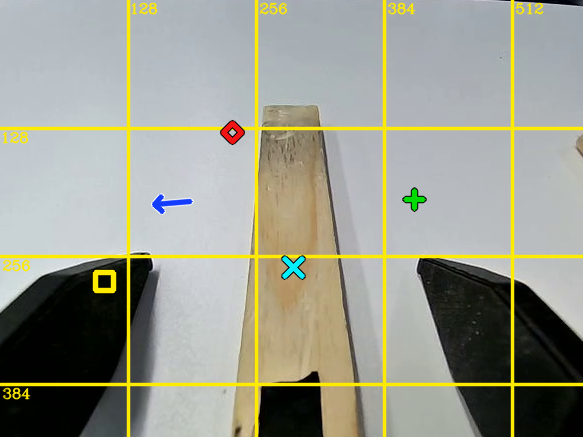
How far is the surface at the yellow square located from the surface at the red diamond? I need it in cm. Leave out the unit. 9.5
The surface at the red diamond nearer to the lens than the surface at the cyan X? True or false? false
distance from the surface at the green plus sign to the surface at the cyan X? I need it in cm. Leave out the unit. 7.1
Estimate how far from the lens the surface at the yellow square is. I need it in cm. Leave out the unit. 7.3
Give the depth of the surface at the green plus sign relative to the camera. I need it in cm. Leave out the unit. 12.7
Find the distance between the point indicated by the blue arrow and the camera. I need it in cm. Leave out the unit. 12.0
